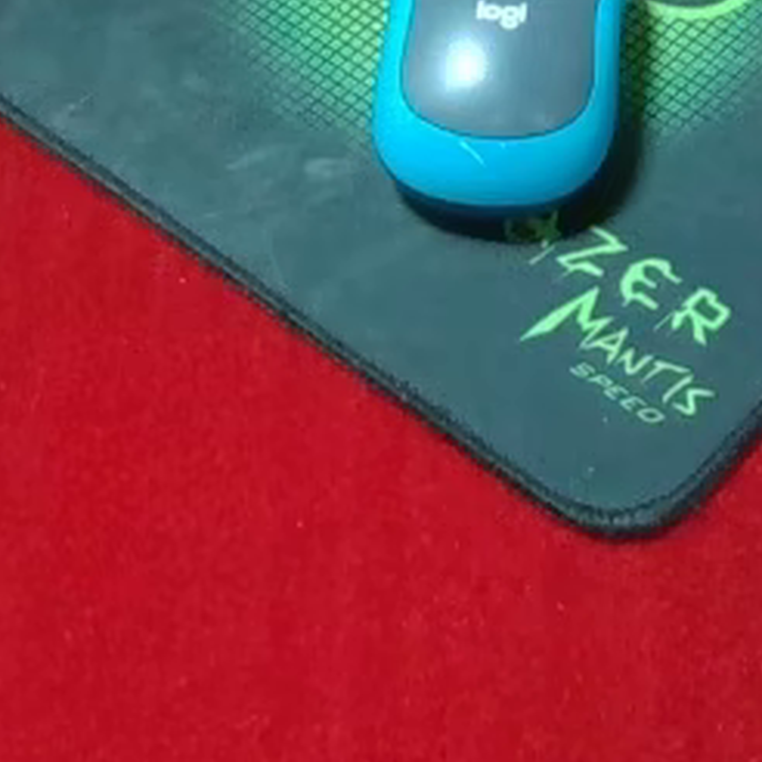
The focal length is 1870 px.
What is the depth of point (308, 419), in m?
0.41
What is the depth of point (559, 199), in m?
0.43
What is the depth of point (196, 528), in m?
0.40
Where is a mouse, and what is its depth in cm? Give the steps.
Pixel: (503, 51)
Opposite edges: (382, 45), (619, 71)
Size in pixels = √((619 - 382)² + (71 - 45)²) = 238 px
Physical size ≈ 5.4 cm
Depth = focal length × physical size / size in pixels = 1870 × 5.4 / 238 = 42.4 cm
